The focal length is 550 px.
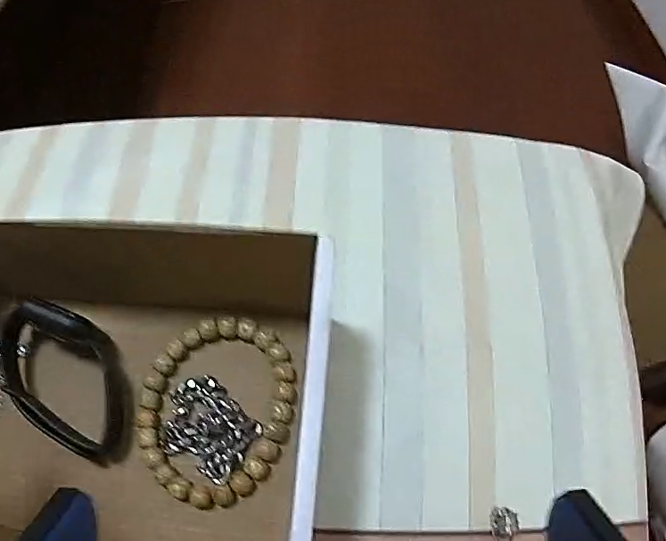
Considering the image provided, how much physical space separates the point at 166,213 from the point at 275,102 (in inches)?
27.65

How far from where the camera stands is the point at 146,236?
0.195 meters

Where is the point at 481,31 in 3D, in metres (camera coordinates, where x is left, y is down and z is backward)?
(-0.310, -0.509, -1.051)

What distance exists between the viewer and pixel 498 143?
304 mm

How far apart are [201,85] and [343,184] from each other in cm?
76.4

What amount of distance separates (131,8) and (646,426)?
1.249 metres

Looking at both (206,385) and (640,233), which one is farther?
(640,233)

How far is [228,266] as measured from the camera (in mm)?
211

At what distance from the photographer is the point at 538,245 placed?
27.3 cm

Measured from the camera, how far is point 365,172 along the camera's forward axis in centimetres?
29.0

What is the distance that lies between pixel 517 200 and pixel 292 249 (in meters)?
0.149

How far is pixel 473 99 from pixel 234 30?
0.486 m

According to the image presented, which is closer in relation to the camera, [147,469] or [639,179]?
[147,469]

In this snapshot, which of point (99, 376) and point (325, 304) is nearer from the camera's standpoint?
point (325, 304)

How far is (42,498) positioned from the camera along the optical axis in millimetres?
206

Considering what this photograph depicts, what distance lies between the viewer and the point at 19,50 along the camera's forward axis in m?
1.014

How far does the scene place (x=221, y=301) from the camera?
237 mm

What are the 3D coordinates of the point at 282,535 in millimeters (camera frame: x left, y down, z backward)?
(21, 107, -204)

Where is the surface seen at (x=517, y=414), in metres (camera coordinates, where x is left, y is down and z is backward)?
(-0.084, 0.064, -0.232)

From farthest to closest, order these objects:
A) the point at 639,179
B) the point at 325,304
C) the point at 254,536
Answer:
the point at 639,179 > the point at 254,536 > the point at 325,304

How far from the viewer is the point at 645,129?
0.667 metres

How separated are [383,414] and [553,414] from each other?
0.080 m

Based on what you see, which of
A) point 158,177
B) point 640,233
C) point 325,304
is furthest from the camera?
point 640,233
